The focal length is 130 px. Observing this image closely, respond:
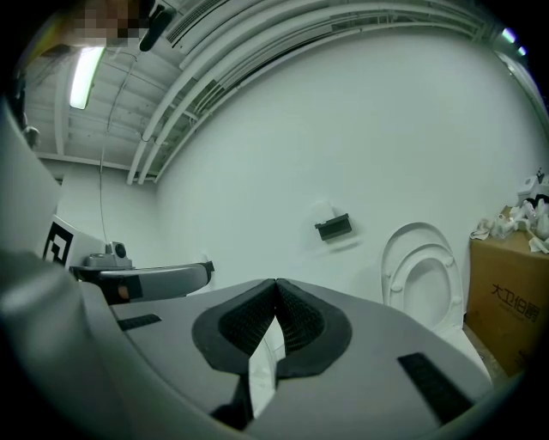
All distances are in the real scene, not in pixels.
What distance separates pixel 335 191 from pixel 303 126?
1.575 feet

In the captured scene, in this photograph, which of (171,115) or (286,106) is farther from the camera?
(171,115)

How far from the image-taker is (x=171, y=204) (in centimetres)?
146.3

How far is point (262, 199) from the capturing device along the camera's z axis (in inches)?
34.23

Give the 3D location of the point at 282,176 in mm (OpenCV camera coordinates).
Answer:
(46, -260, 806)

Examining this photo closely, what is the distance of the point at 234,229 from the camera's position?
0.975 metres

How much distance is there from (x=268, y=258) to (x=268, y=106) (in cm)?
115.3

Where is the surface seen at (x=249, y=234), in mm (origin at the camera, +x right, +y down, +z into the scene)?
(-188, 121, 916)

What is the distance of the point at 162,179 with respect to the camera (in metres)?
1.661

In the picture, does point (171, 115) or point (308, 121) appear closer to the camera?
point (308, 121)

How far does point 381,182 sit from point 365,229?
10.45 inches

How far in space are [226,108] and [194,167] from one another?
2.307 feet

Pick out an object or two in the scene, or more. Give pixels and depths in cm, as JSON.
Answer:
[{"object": "toilet paper roll", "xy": [324, 210], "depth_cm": 62.3}]

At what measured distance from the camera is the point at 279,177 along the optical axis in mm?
815

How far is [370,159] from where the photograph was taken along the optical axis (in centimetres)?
59.0

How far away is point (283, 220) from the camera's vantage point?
0.806 m

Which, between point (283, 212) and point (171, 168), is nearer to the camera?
point (283, 212)

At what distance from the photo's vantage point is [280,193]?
811 mm
